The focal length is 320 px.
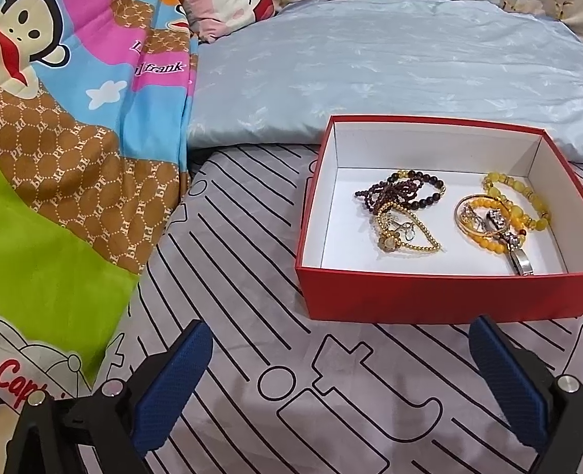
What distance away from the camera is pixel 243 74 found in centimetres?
47.1

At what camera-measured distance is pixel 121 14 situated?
0.438 m

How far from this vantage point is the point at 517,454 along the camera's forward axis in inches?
5.04

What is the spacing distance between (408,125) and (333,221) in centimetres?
11.9

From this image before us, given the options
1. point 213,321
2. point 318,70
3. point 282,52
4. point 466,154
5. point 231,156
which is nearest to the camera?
point 213,321

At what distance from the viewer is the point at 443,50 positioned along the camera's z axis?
46.8cm

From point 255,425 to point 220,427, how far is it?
0.080 feet

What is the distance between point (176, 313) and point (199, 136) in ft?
0.748

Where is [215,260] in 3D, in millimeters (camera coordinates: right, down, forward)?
(-68, 21, 277)

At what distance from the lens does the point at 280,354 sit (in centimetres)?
21.2

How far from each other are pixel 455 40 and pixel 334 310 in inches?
25.22

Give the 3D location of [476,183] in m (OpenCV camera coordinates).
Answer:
(0.190, -0.056, 0.286)

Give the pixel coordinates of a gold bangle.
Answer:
[480,214]

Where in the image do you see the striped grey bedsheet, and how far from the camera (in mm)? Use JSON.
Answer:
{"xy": [338, 433], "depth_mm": 170}

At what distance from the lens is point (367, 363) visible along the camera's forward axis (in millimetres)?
197

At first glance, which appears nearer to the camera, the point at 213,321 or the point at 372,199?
the point at 213,321

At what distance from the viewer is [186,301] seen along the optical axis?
0.829 feet

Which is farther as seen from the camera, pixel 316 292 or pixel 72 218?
pixel 72 218

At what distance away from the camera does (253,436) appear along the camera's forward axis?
0.177 m
